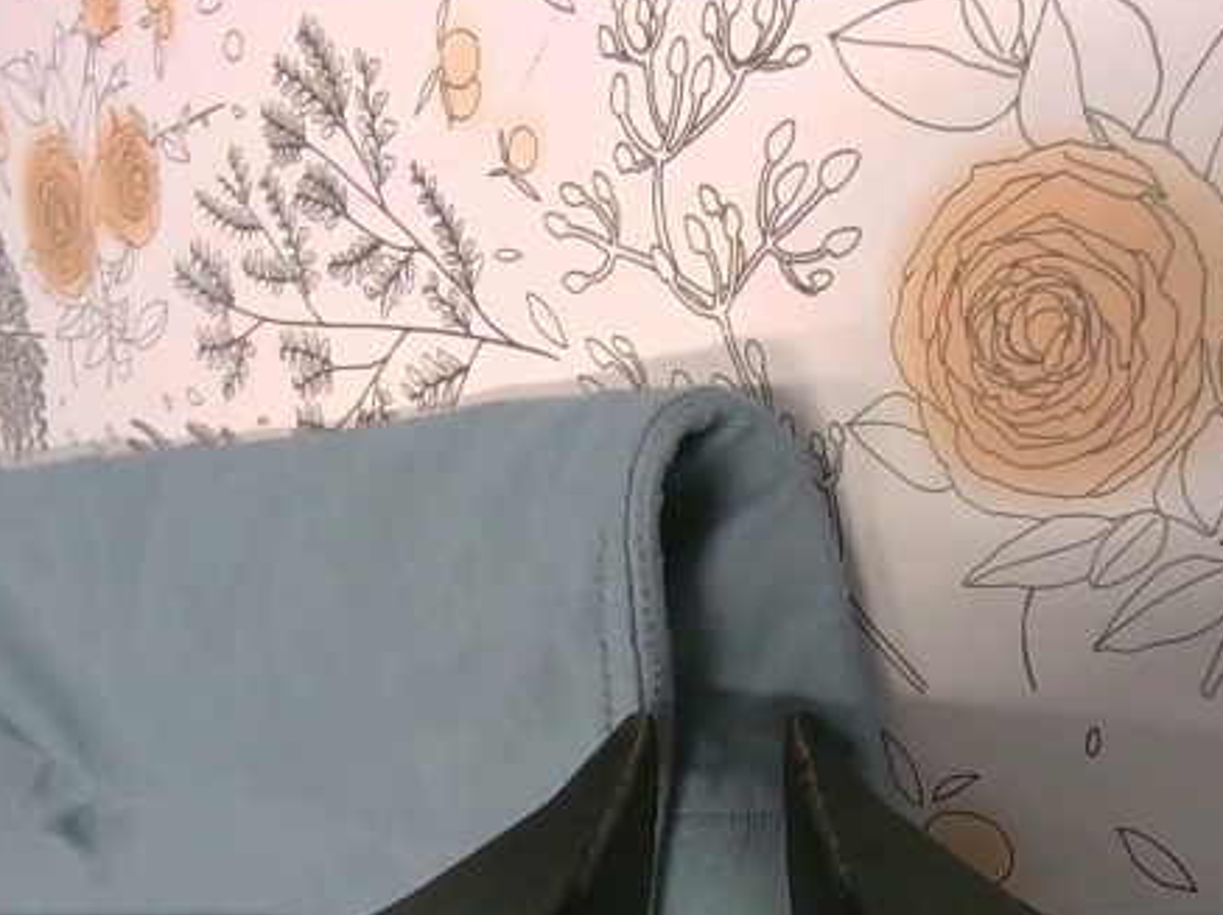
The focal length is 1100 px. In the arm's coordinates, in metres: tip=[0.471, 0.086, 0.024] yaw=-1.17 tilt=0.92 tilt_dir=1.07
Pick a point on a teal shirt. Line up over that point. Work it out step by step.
Teal shirt: at (723, 544)
Where the gripper would land: (750, 726)
Offset right in the picture: about -0.003 m
Offset up in the picture: about 0.025 m
Picture right, in the arm's axes = (cos(yaw), sin(yaw)) = (cos(-1.17), sin(-1.17)) = (0.390, -0.921)
Picture up, in the arm's axes = (-sin(yaw), cos(yaw)) = (0.921, 0.390)
Move = offset right * picture right + offset up * picture up = -0.003 * (0.390, -0.921) + 0.025 * (0.921, 0.390) = (0.022, 0.013) m
New position = tip + move = (0.471, 0.086) + (0.022, 0.013) = (0.493, 0.099) m
Distance to move = sqrt(0.022^2 + 0.013^2) = 0.026 m
Lined up to begin with (within 0.02 m)? 0.026 >= 0.02, so no
